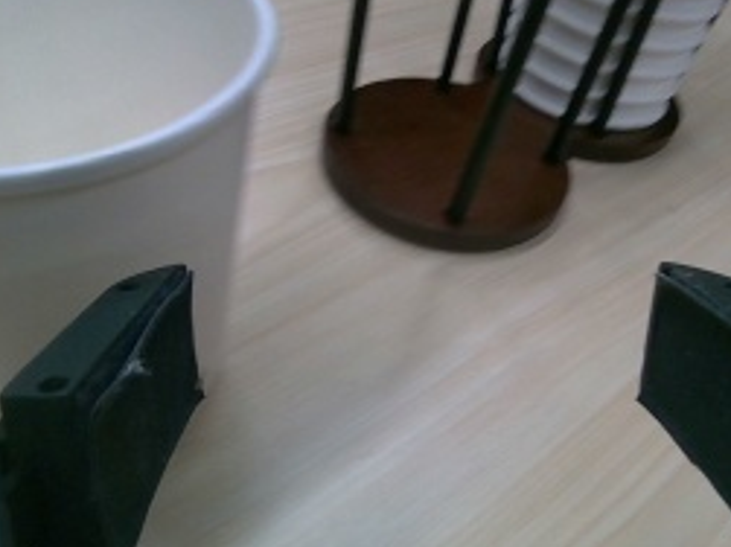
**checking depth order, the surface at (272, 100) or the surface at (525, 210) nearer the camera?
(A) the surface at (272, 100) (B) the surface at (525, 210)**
B

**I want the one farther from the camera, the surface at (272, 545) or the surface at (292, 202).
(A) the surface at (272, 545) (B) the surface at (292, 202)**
B

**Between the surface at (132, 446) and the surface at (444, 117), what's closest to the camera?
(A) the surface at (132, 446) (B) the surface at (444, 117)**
A

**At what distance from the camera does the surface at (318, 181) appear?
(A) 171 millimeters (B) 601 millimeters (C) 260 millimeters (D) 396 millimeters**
C

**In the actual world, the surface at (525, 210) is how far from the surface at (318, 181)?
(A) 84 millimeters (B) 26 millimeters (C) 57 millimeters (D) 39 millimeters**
A

